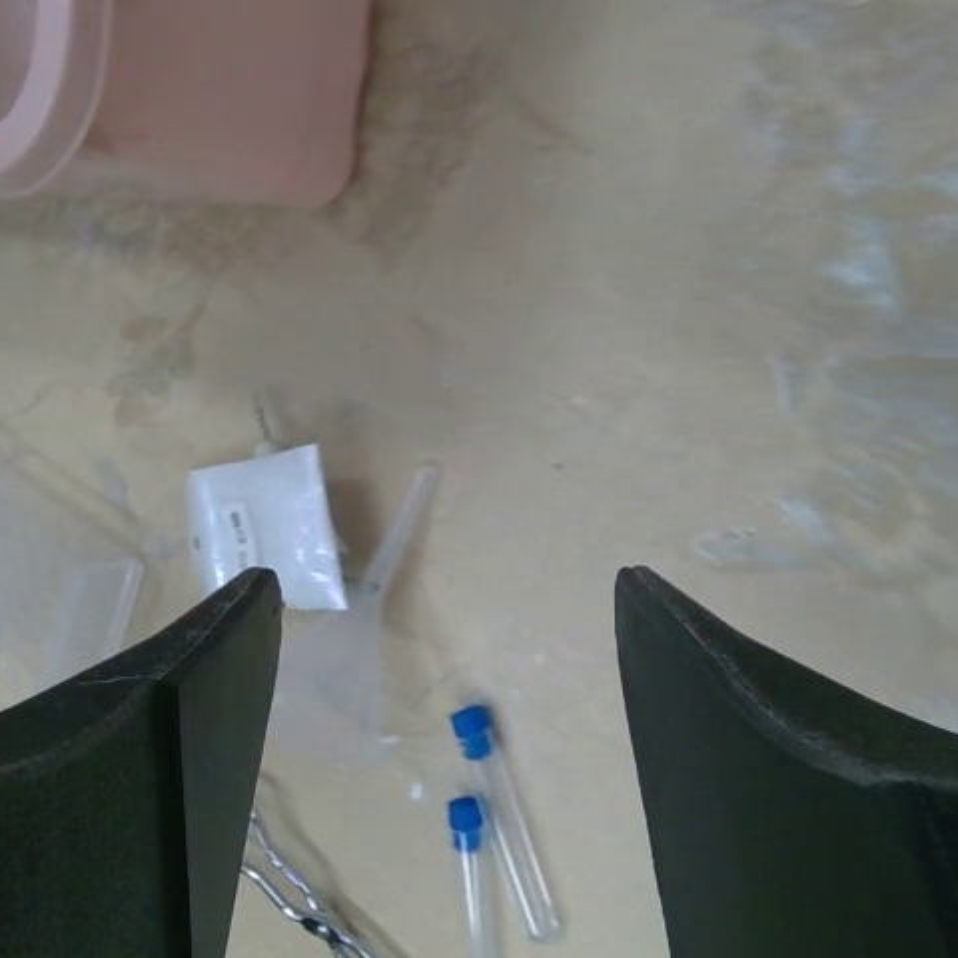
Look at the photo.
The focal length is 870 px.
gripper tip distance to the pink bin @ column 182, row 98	159 mm
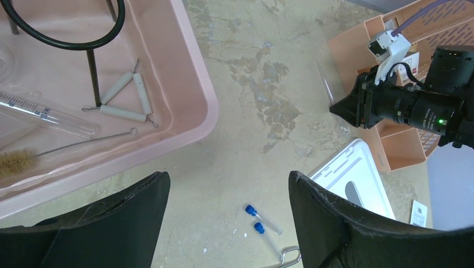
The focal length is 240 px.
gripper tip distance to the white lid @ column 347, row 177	428 mm
